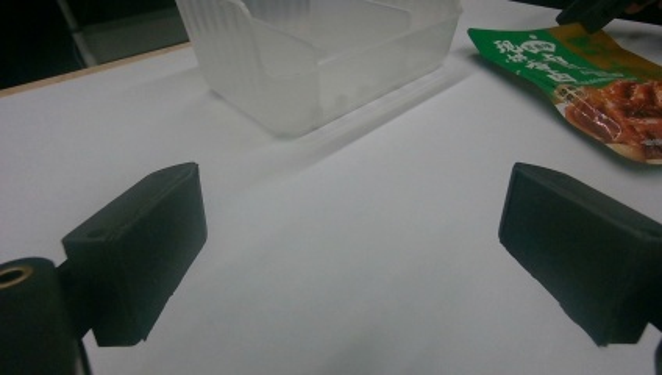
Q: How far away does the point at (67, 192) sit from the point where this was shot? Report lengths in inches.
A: Looks like 8.3 inches.
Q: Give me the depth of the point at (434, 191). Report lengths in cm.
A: It's about 21.1 centimeters away.
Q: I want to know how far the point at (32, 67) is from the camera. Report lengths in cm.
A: It's 150.4 centimeters away.
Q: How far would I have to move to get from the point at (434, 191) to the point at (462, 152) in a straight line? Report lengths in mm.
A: roughly 51 millimeters
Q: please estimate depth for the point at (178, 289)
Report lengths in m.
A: 0.159 meters.
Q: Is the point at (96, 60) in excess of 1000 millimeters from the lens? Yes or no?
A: yes
